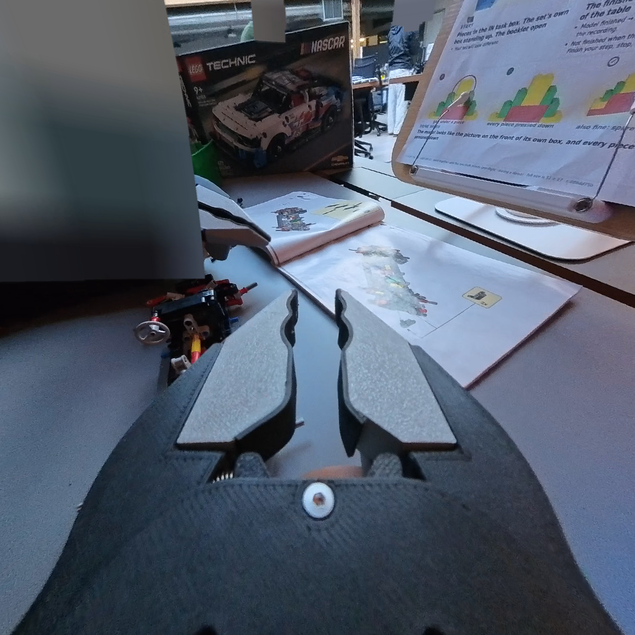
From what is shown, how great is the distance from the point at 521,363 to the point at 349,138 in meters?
0.672

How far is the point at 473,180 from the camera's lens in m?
0.297

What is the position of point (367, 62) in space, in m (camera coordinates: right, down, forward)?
(0.639, -3.232, 3.375)

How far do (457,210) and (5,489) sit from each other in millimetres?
567

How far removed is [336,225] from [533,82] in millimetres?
245

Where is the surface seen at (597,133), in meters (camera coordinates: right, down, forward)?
(0.242, -0.159, 0.230)

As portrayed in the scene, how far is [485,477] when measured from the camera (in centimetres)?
5.7

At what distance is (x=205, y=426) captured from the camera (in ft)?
0.220

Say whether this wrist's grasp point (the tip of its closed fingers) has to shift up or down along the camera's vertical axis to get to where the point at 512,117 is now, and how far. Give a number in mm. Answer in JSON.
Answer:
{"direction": "up", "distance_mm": 197}

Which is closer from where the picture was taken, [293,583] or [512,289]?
[293,583]

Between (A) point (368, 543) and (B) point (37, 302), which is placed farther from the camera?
(B) point (37, 302)

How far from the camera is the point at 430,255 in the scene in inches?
12.93

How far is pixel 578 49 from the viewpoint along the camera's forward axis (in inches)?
9.51

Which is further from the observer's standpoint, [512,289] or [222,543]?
[512,289]

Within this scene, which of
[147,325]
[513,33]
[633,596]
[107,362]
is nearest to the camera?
[633,596]

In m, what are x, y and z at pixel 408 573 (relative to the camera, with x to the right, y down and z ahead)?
(0.014, 0.040, 0.041)

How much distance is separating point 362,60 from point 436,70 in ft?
14.050

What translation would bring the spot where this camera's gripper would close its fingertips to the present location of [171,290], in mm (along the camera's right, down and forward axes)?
(-189, -20, 193)

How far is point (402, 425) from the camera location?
0.222ft

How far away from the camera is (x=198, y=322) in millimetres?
242

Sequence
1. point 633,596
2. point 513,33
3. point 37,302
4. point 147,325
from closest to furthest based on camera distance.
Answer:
point 633,596
point 147,325
point 513,33
point 37,302

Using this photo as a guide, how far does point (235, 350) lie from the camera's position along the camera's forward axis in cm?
9.2

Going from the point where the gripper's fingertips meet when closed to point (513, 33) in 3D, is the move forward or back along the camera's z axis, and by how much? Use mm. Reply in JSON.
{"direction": "forward", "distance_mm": 128}

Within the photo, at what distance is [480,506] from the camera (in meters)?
0.053

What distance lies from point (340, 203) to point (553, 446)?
0.422 meters

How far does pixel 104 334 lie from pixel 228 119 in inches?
25.51

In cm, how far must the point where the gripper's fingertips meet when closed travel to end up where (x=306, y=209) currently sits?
37.8
